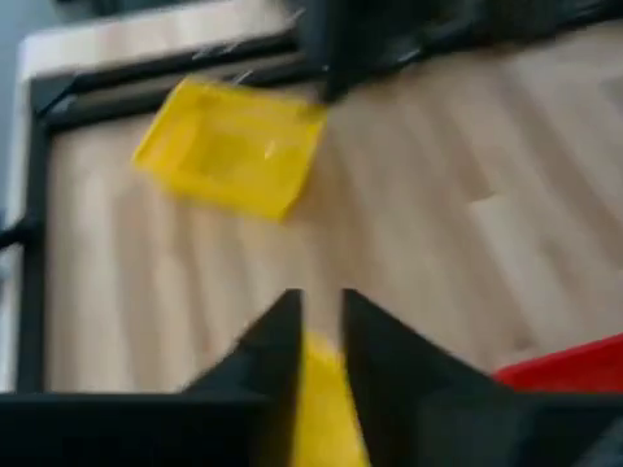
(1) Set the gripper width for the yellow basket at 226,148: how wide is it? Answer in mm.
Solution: 153 mm
